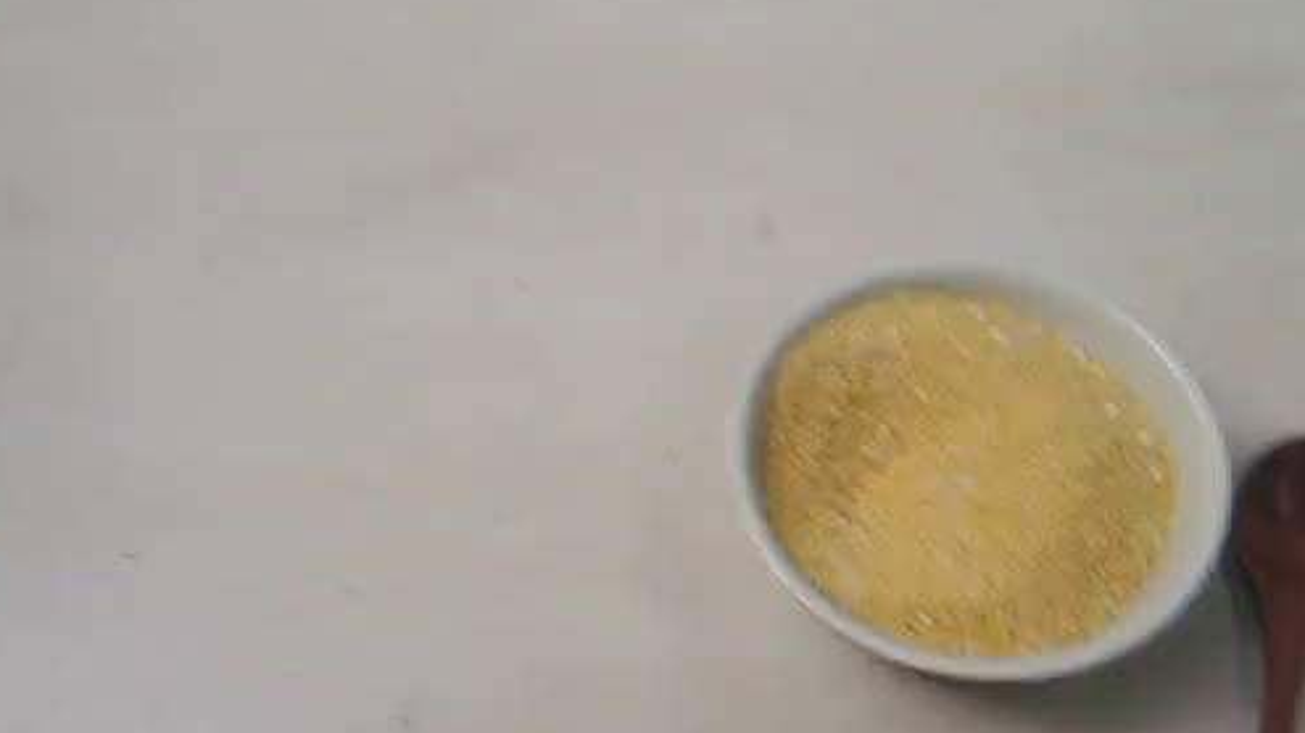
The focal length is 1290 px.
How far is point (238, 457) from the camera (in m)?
0.384
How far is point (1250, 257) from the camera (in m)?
0.427
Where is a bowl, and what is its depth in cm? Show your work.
Location: (1084, 317)
Edge pixels: (734, 473), (1229, 473)
Size in the image = 1229 - 734 = 495 px
Actual size ≈ 12.4 cm
Depth = focal length * actual size / size in the image = 1290 * 12.4 / 495 = 32.3 cm
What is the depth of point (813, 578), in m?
0.324
